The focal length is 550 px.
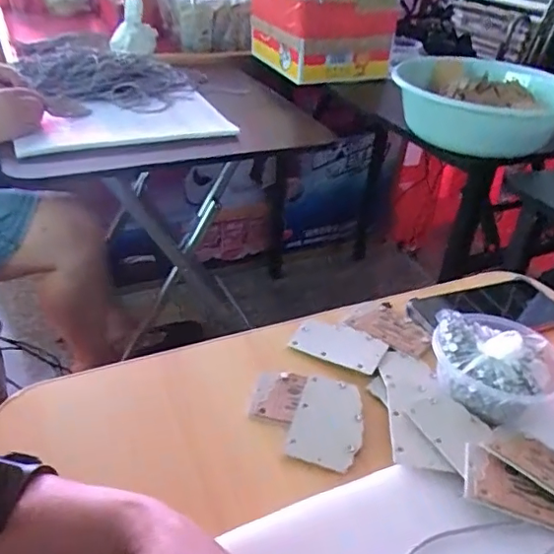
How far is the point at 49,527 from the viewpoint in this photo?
0.985 ft

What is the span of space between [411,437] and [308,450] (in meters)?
0.081

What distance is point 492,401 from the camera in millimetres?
440

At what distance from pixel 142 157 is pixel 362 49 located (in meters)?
0.575

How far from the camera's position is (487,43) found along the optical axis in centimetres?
228.7

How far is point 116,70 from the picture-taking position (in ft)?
3.796

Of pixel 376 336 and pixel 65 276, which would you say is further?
pixel 65 276

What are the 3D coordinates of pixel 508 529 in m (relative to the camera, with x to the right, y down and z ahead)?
(0.156, 0.171, 0.371)

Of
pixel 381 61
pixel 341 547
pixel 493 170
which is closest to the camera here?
pixel 341 547

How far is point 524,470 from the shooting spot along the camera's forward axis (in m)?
0.402

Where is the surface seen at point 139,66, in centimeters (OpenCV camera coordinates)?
(-30.7, -46.9, 122.6)

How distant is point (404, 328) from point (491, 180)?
0.544 metres

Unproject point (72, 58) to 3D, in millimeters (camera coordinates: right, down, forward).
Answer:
(-451, -481, 1213)

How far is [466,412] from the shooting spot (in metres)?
0.452

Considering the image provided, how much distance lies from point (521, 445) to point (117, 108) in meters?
1.014

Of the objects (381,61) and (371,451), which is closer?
(371,451)

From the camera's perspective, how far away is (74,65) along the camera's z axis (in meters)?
1.186

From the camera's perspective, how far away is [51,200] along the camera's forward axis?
1002 mm

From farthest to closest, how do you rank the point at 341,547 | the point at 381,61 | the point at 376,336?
the point at 381,61 > the point at 376,336 > the point at 341,547

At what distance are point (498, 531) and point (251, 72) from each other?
3.725 ft

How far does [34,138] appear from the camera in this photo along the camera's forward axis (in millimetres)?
907

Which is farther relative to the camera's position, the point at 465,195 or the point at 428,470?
the point at 465,195

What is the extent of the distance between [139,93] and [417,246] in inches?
47.91
